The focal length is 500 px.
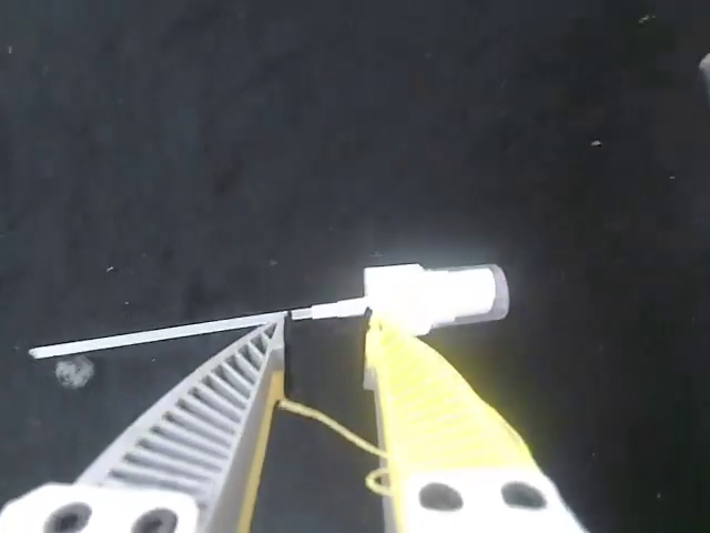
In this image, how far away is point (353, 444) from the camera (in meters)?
0.17

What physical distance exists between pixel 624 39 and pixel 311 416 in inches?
6.69

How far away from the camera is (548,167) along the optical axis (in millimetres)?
172

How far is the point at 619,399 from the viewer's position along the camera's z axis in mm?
163

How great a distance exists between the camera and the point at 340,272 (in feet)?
0.58

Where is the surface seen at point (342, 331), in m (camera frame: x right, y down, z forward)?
(-0.001, 0.024, 0.176)

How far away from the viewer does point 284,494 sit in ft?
0.57

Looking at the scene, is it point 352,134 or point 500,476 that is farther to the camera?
point 352,134

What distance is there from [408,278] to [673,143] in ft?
0.33

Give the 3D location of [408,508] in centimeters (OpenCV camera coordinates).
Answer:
(0.9, 3.6, 7.4)

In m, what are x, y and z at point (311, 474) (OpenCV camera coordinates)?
(-0.011, 0.073, 0.174)

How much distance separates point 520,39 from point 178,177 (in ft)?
0.43

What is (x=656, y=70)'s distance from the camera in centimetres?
17.3

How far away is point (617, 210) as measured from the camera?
0.554 ft

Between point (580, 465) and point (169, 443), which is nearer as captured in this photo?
point (169, 443)

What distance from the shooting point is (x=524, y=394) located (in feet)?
0.55

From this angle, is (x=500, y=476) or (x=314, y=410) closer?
(x=500, y=476)

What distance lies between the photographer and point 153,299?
18.0 cm

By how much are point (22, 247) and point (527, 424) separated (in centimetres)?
19.0

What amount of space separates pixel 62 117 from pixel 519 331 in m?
0.18

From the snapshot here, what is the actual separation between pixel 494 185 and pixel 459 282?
36 millimetres
